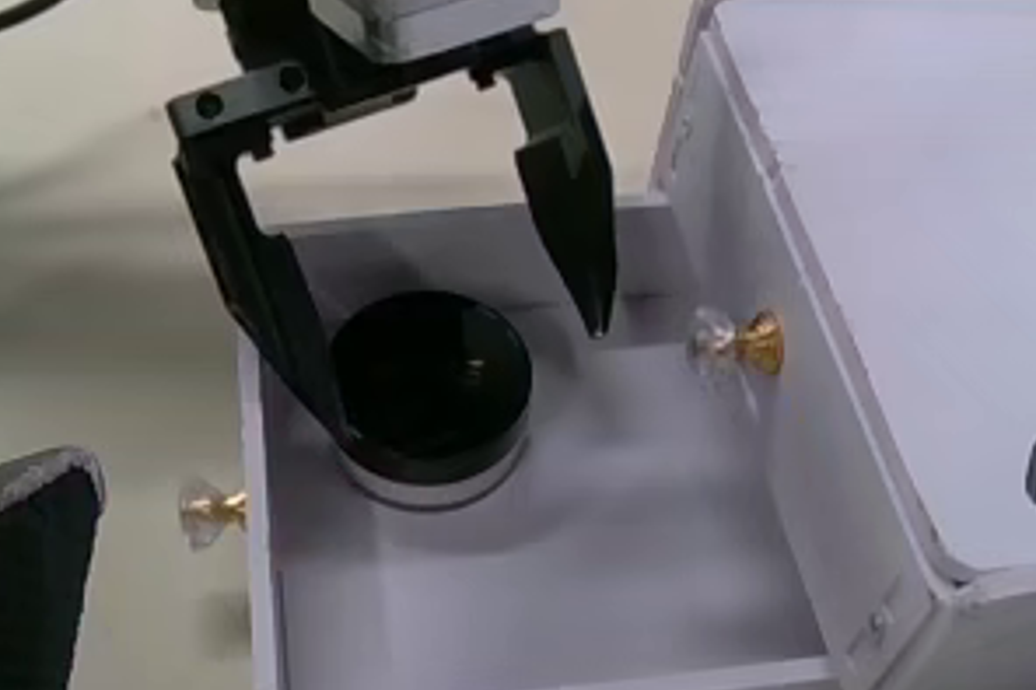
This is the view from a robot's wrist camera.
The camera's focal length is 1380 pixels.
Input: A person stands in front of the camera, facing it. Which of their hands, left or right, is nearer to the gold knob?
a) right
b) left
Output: b)
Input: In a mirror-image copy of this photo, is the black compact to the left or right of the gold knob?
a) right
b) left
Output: a)
